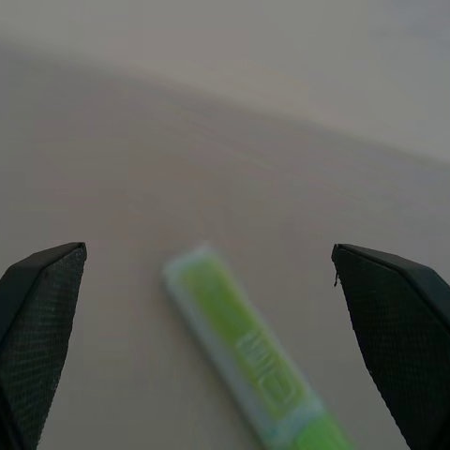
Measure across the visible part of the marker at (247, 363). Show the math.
Real span: about 2.9 cm
Endpoints: (223, 380), (279, 343)
Span in pixels = sqrt((279 - 223)^2 + (380 - 343)^2) = 67 px
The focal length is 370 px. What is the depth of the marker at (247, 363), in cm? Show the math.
Depth = focal length * real span / span in pixels = 370 * 2.9 / 67 = 16.0 cm
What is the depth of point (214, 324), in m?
0.16
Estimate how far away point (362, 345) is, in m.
0.09
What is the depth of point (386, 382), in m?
0.08
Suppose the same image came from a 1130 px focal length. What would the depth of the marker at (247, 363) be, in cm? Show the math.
Depth = focal length * real span / span in pixels = 1130 * 2.9 / 67 = 48.9 cm
